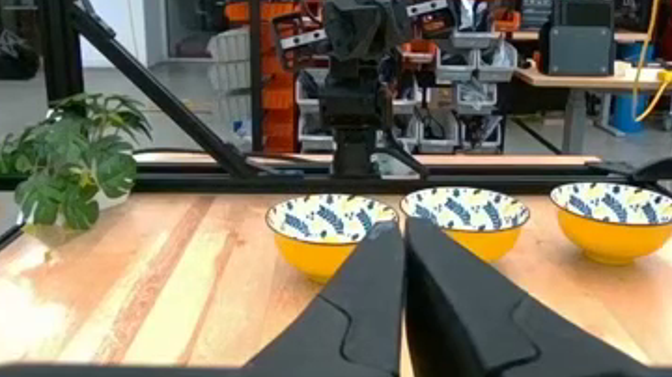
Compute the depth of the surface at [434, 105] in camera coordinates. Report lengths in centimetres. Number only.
234.7
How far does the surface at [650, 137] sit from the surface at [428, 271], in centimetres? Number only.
441.6
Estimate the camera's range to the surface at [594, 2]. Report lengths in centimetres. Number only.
222.6
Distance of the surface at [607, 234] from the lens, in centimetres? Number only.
54.2
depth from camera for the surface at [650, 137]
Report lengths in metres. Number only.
3.969
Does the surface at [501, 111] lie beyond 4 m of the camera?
No
